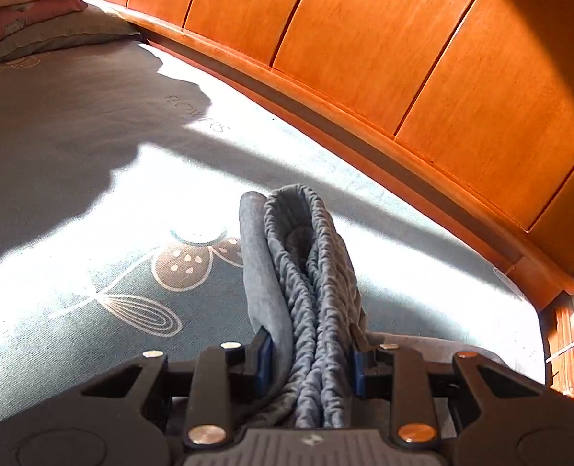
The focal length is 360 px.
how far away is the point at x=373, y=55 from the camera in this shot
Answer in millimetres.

506 millimetres

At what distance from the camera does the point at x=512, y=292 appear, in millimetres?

446 millimetres

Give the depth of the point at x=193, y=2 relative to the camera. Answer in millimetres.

649 millimetres

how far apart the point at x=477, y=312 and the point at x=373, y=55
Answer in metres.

0.413 metres

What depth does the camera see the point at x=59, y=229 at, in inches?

10.7 inches

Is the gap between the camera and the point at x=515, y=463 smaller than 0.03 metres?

no

